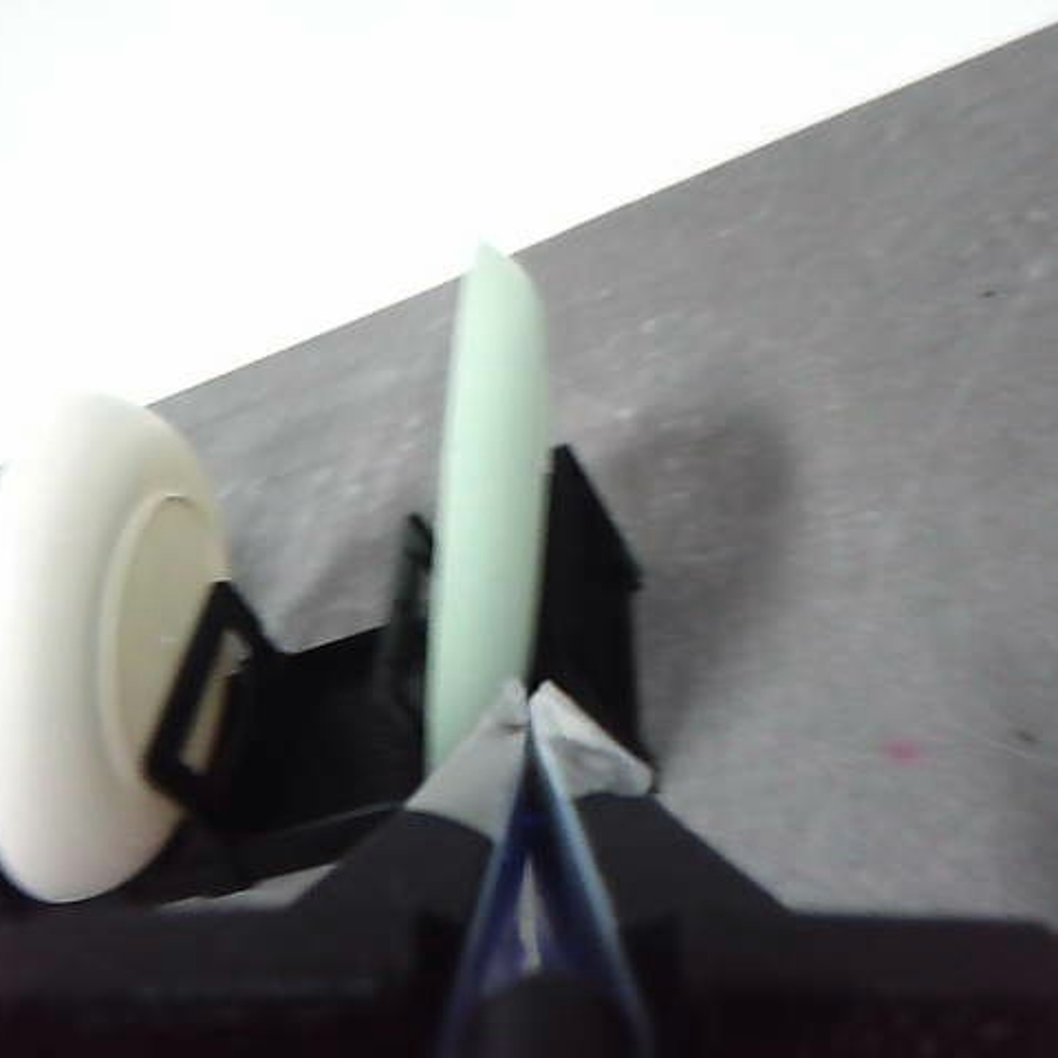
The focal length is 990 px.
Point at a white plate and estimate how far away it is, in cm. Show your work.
Location: (95, 563)
Edge pixels: (32, 893), (129, 404)
Size in pixels = √((129 - 32)² + (893 - 404)²) = 499 px
True size ≈ 17.7 cm
Distance from the camera = focal length × true size / size in pixels = 990 × 17.7 / 499 = 35.1 cm
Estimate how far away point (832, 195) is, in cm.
60.5
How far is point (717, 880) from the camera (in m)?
0.084
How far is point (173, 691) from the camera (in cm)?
39.8
